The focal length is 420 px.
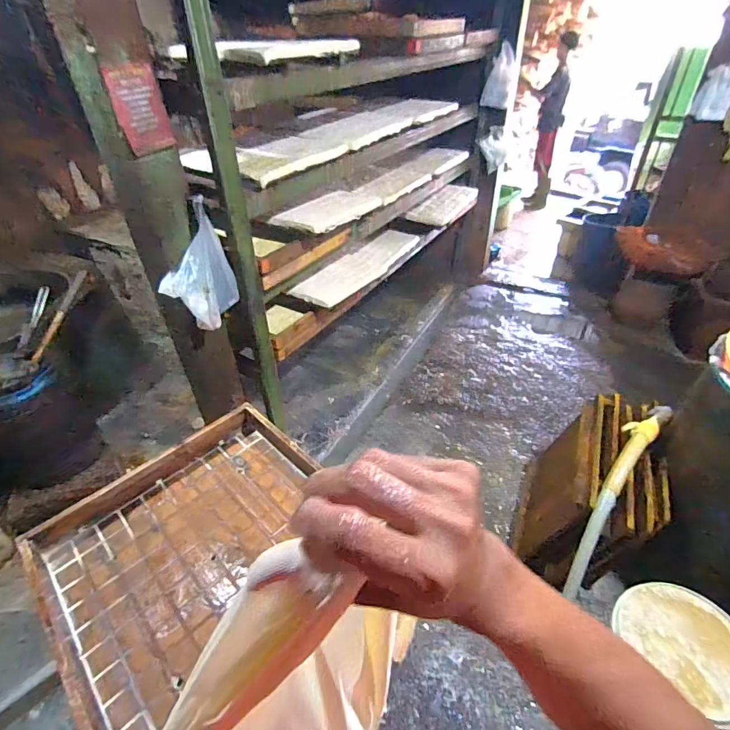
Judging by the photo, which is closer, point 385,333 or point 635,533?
point 635,533

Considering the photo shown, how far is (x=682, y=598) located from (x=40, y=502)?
2.240 metres

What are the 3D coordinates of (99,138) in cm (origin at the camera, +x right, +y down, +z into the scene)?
(-73.1, -62.3, 116.7)

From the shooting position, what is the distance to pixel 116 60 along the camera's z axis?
1.062 metres

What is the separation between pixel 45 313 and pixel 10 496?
758 millimetres

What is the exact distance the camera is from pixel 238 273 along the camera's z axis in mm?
1469

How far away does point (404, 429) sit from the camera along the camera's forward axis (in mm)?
2139

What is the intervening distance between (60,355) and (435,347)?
1.999m

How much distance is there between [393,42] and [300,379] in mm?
1737

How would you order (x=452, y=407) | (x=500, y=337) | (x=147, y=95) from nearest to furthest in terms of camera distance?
(x=147, y=95), (x=452, y=407), (x=500, y=337)

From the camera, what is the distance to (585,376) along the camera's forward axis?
2.431 meters

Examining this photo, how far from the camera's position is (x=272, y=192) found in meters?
1.489

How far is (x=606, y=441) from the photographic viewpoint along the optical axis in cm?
139.2

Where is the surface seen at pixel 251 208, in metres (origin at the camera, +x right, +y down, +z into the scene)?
(-0.390, -0.535, 1.451)

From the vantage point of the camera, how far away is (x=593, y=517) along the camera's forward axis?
125.3 centimetres

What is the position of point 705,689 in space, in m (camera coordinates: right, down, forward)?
(0.782, 0.747, 0.976)

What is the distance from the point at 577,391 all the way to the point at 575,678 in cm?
230.0

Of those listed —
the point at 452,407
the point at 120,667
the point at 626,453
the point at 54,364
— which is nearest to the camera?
the point at 120,667

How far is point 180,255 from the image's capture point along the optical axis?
1361 millimetres

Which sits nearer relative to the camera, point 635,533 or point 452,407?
point 635,533

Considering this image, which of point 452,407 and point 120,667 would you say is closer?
point 120,667

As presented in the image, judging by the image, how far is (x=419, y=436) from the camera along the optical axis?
6.867 feet

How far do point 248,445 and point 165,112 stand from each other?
0.968 metres
